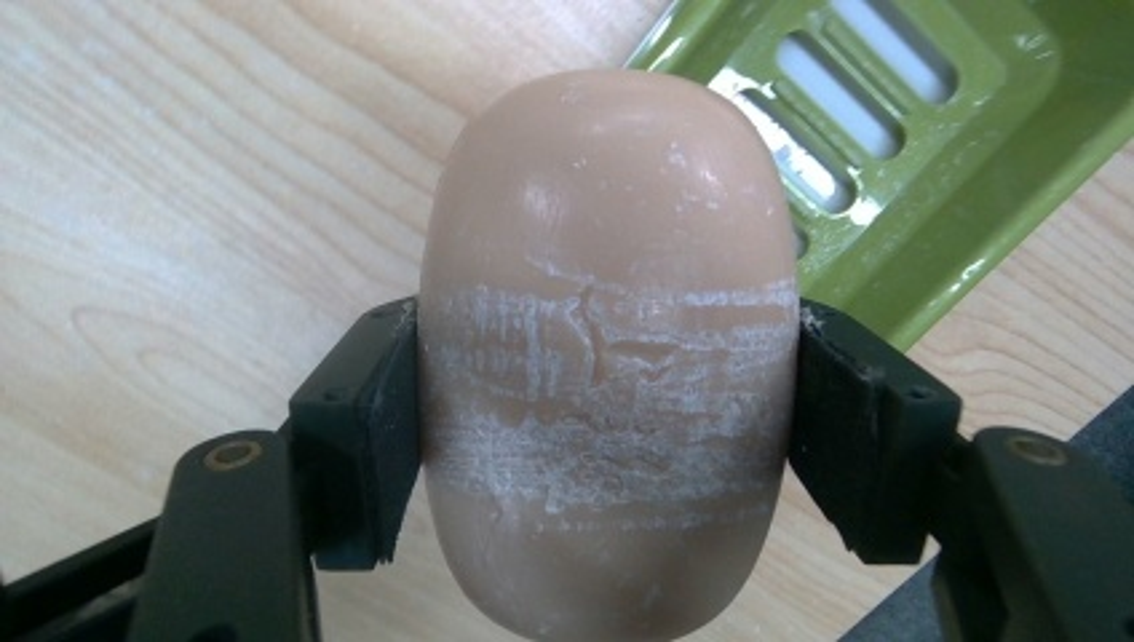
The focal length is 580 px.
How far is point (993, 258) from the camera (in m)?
0.14
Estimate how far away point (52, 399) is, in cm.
18.2
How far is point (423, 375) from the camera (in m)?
0.09
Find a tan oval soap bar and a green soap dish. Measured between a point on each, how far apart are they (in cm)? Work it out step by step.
Tan oval soap bar: pixel (608, 316), depth ~ 7.3 cm
Green soap dish: pixel (940, 111), depth ~ 14.9 cm
Offset in the image plane ~ 10.6 cm
Depth offset = 14.9 - 7.3 = 7.6 cm
Distance = sqrt(offset in the image plane**2 + depth offset**2) = sqrt(10.6**2 + 7.6**2) = 13.0 cm
